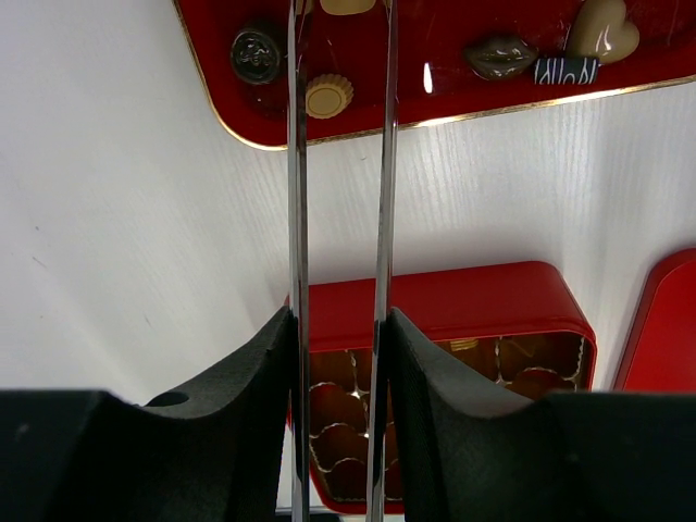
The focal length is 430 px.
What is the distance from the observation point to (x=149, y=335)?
1.064 feet

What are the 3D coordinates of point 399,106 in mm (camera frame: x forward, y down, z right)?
(210, -78, 25)

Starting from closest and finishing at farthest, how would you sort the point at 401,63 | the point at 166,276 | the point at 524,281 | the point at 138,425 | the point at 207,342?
the point at 138,425 < the point at 401,63 < the point at 524,281 < the point at 166,276 < the point at 207,342

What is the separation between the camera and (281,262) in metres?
0.276

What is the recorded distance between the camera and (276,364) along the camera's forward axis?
0.097 m

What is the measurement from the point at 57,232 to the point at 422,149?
23.9 cm

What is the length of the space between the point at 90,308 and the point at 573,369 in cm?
32.7

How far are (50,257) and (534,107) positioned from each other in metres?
0.312

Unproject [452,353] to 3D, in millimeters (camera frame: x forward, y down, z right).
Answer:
(270, 57, 66)

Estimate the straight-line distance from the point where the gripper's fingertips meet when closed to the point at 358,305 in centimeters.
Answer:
10.8

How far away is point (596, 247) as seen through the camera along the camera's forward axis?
251 millimetres

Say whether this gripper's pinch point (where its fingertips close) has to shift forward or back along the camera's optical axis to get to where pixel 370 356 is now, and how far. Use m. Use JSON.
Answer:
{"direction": "forward", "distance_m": 0.110}

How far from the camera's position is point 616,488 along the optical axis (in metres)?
0.030

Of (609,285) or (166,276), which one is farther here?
(166,276)

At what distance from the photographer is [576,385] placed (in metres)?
0.242

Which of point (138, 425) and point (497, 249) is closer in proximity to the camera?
point (138, 425)

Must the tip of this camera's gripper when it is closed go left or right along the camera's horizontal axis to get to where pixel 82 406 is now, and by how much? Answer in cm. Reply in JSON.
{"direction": "left", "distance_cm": 1.8}

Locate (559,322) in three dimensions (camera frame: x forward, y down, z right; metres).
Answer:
(0.215, 0.030, 0.107)

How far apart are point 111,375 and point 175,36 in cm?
27.8

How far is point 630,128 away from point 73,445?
0.256 m

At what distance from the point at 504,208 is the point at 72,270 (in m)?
0.288

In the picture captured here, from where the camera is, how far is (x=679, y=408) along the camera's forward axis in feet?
0.110

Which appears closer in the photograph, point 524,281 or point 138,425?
point 138,425

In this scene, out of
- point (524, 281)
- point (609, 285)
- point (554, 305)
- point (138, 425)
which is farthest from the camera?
point (609, 285)

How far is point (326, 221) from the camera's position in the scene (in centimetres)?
25.7

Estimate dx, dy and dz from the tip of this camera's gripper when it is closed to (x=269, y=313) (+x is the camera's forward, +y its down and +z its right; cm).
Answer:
(15.2, 1.7, -5.3)

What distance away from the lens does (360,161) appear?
0.769 feet
